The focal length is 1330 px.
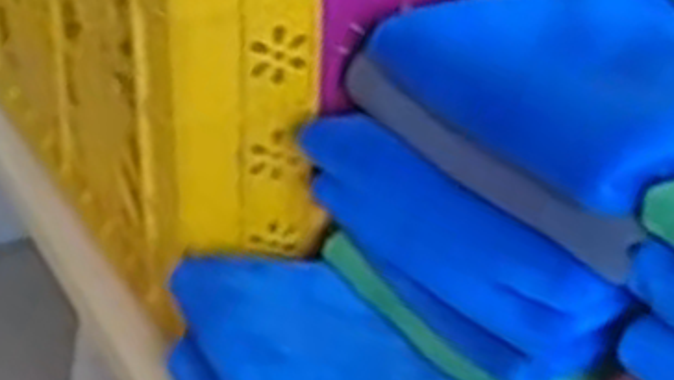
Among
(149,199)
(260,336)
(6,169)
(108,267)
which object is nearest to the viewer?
(260,336)

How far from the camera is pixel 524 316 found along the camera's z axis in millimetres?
588

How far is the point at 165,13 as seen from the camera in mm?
625

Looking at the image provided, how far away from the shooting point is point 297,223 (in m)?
0.74

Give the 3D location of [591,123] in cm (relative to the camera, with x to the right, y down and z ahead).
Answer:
(10.8, -2.8, 56.2)

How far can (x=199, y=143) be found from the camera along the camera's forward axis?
0.68 meters

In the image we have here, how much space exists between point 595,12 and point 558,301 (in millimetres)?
162

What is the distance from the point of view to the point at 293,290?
0.68 metres

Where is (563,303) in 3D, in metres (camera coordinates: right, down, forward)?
(0.099, 0.049, 0.574)

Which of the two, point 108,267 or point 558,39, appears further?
point 108,267

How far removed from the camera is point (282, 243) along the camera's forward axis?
73.8cm

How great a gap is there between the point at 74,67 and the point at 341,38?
0.21 meters

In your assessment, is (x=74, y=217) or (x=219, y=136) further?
(x=74, y=217)

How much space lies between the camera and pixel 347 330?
65.9 centimetres

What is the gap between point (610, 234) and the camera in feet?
1.83

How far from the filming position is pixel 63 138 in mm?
851

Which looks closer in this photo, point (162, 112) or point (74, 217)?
point (162, 112)

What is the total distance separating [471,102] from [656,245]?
104 millimetres

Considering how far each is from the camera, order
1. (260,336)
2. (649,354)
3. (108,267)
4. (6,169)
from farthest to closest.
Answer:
(6,169)
(108,267)
(260,336)
(649,354)

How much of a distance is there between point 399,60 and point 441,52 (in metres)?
0.02

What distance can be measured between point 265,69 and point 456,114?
0.398 ft

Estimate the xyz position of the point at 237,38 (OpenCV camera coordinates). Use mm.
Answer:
(-48, -74, 648)

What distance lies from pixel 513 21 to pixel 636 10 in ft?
0.20
